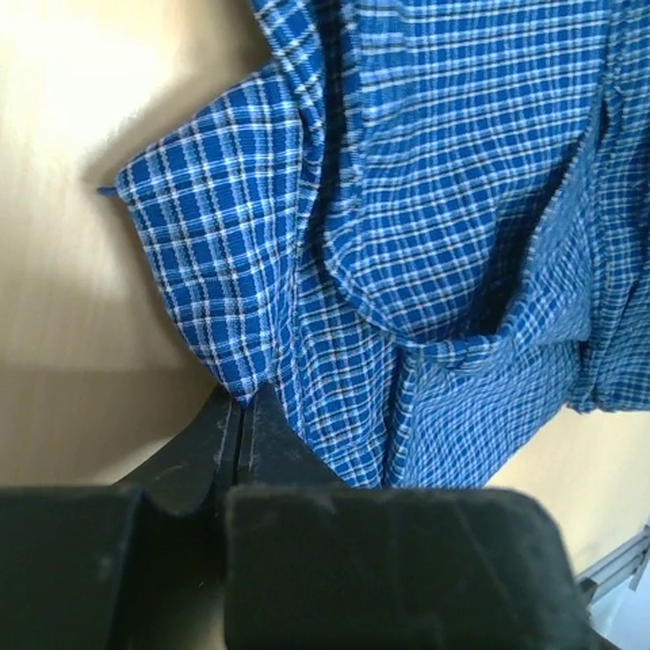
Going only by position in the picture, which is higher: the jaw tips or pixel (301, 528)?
the jaw tips
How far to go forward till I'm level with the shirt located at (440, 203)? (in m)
around 0.054 m
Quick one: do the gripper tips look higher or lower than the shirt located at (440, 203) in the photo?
lower
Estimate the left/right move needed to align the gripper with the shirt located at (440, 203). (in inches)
right 2.4 in
